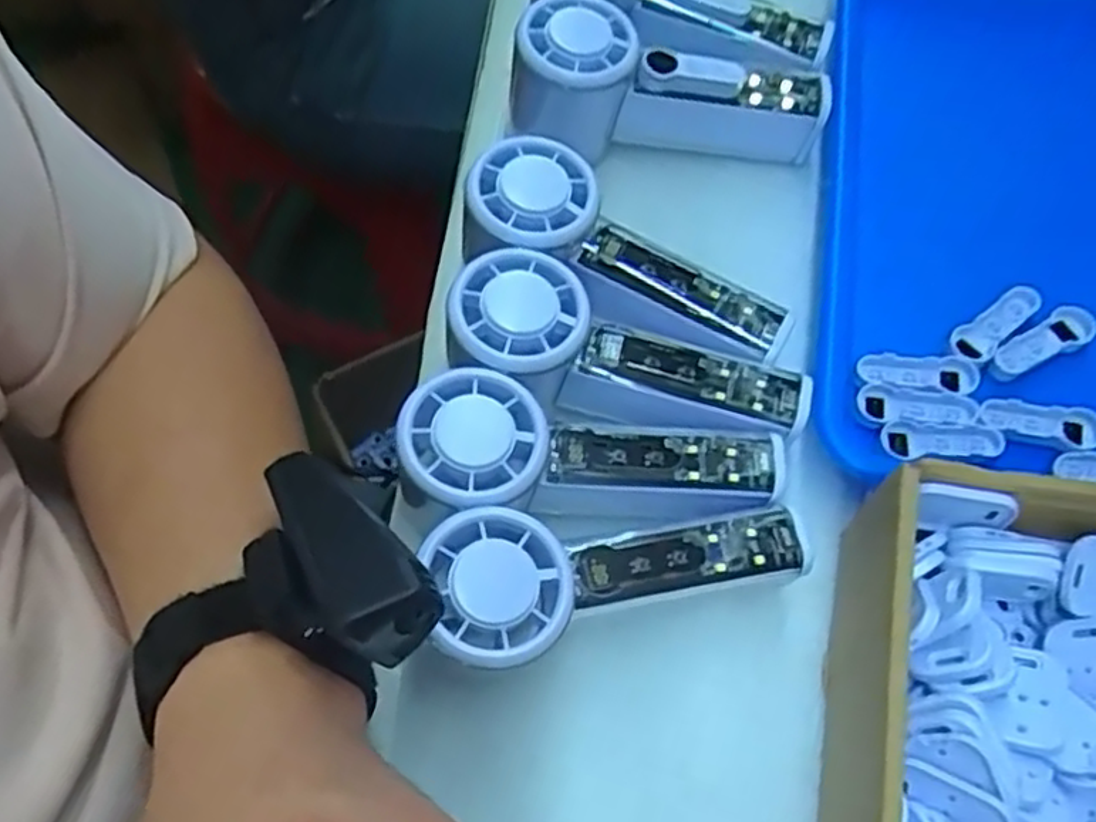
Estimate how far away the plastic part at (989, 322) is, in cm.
39.6
